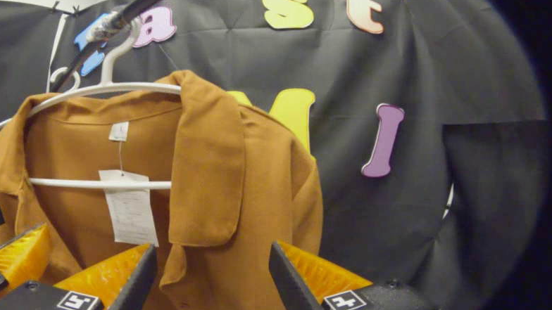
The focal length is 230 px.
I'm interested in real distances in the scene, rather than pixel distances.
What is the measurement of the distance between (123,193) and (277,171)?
0.143 meters

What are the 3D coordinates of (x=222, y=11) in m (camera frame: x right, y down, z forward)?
(-0.164, -0.667, 0.734)

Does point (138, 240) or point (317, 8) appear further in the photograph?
point (317, 8)

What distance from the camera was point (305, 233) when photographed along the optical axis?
0.661ft

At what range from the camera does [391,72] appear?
74.8cm

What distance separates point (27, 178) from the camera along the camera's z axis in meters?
0.110

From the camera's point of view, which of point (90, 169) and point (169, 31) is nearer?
point (90, 169)

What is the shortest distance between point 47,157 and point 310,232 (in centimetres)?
27.6

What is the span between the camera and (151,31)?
0.702 m

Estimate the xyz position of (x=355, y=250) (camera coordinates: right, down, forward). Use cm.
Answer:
(35.6, 42.7, 81.8)

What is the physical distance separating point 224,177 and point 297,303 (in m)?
0.111

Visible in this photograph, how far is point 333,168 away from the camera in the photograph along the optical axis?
76.3cm

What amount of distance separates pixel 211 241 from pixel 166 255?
7.9 centimetres

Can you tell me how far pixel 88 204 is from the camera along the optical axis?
162 millimetres

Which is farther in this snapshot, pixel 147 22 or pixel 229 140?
pixel 147 22

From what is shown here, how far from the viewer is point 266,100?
0.743 m

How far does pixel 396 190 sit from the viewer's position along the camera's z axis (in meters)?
0.799

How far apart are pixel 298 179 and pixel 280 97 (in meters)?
0.594

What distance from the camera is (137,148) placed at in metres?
0.176

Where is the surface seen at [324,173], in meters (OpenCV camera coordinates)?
(0.167, 0.069, 0.762)

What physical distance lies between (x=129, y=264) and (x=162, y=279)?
0.294ft
